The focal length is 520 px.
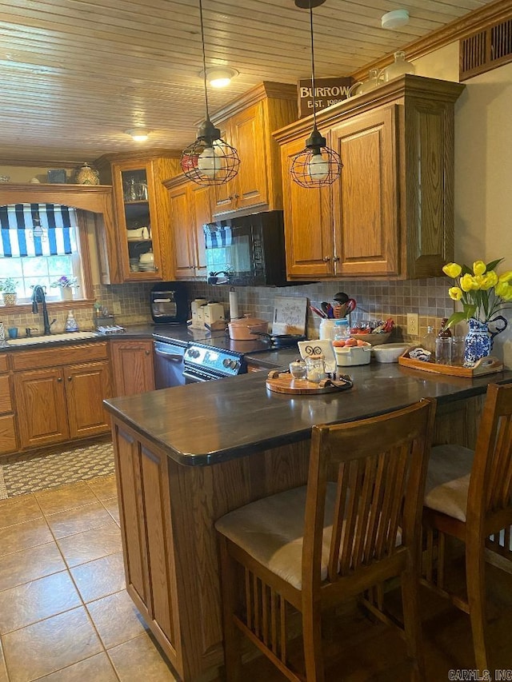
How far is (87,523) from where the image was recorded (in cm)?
302

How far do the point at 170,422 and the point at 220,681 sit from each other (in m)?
0.94

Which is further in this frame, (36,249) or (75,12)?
(36,249)

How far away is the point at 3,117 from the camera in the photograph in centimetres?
337

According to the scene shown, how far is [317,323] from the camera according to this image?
11.4ft

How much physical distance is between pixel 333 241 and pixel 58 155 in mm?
2934

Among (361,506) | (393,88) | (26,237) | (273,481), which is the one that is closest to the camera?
(361,506)

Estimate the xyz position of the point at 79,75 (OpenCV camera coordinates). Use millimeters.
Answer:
(-924, -1392, 2736)

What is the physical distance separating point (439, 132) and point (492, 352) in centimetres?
104

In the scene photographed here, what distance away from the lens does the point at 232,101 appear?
3.27 metres

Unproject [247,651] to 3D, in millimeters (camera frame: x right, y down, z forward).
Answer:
(-31, 1147, 1929)

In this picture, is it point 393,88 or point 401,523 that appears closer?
point 401,523

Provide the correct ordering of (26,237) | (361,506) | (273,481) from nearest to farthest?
1. (361,506)
2. (273,481)
3. (26,237)

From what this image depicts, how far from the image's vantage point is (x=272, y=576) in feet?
4.89

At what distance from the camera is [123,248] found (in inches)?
185

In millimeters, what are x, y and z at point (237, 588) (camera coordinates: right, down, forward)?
(-66, 867, 1826)

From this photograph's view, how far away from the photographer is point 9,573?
8.42 feet

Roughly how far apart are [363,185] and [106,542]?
2274 millimetres

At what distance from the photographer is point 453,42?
2402mm

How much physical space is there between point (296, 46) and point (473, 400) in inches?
74.1

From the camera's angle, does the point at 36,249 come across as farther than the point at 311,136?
Yes

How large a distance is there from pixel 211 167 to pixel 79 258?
328 cm

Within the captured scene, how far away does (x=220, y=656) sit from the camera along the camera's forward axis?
1832mm
